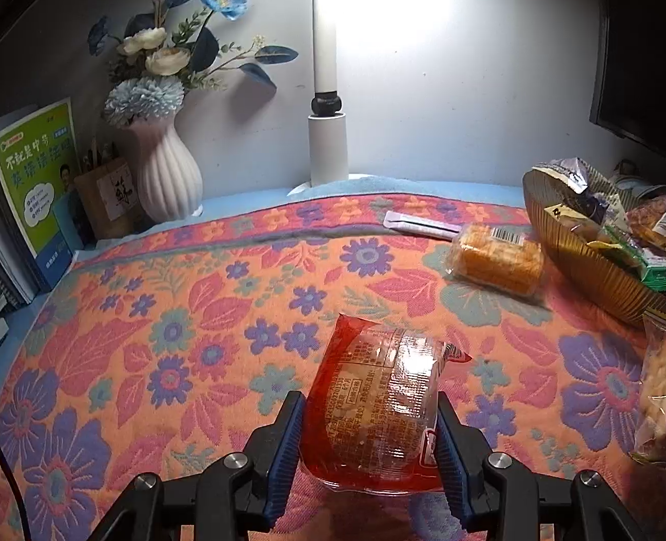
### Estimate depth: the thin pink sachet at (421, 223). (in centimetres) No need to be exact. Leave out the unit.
31

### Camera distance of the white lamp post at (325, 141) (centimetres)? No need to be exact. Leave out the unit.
37

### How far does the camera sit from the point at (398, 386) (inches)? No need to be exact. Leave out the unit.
4

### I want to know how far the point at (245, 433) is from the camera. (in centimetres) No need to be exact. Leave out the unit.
16

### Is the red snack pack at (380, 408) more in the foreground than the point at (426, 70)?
yes

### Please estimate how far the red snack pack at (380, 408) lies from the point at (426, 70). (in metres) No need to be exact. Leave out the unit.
0.44

